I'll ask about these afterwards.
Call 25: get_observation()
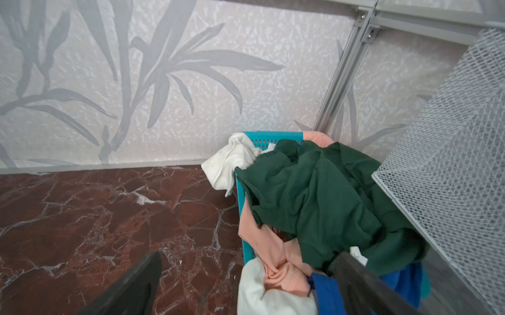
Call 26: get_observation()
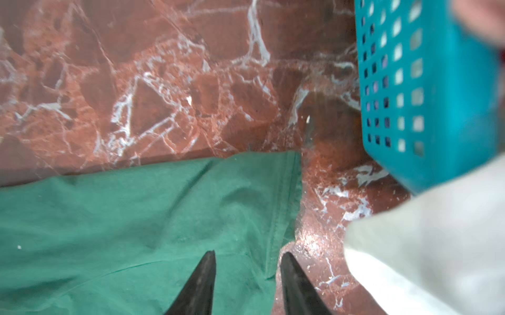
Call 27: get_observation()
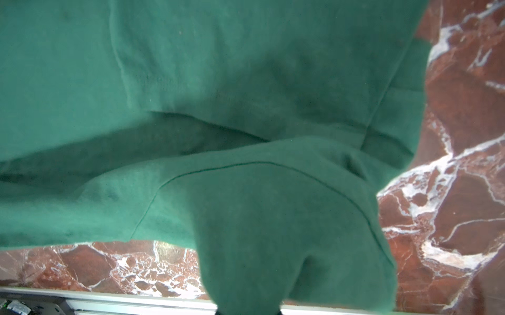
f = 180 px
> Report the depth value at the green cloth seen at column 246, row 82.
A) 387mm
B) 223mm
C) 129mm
C)
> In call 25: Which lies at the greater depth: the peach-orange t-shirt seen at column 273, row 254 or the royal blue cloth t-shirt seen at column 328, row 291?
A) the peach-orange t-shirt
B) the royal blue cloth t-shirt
A)
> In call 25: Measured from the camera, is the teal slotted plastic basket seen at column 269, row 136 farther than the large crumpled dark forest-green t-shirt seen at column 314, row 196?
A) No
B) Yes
B)
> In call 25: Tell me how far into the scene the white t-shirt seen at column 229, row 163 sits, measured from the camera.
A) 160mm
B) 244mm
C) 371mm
C)
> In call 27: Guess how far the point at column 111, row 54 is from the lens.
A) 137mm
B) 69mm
A)
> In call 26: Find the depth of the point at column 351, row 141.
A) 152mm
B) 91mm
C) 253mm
A)
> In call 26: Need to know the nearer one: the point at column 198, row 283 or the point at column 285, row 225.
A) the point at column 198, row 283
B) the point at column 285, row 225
A)
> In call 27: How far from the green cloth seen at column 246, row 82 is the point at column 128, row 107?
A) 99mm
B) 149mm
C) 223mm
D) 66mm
A)
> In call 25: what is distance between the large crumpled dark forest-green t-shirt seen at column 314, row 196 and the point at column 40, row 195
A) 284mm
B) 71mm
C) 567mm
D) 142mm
C)
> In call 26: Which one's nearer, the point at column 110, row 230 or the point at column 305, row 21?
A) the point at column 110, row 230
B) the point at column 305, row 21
B)
